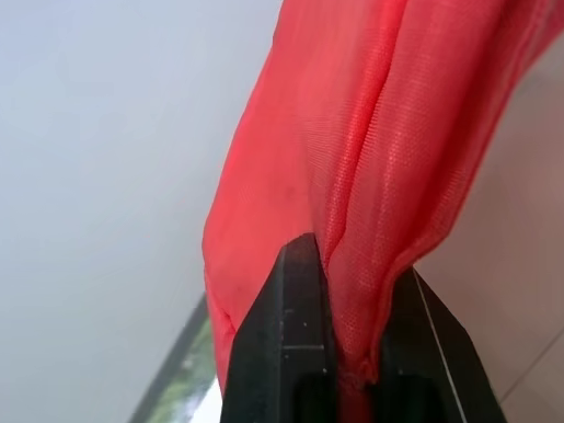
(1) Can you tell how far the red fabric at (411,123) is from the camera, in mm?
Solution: The camera is 60 millimetres from the red fabric at (411,123).
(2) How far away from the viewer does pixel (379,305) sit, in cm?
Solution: Pixel (379,305) sits about 6.2 centimetres away.
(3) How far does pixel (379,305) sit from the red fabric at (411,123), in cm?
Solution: They're about 2.6 centimetres apart.
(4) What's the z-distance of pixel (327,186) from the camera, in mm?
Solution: Somewhere near 69 millimetres.
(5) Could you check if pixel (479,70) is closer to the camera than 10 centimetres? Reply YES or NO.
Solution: YES
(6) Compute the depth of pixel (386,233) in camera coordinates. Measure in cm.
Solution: About 6.1 centimetres from the camera.
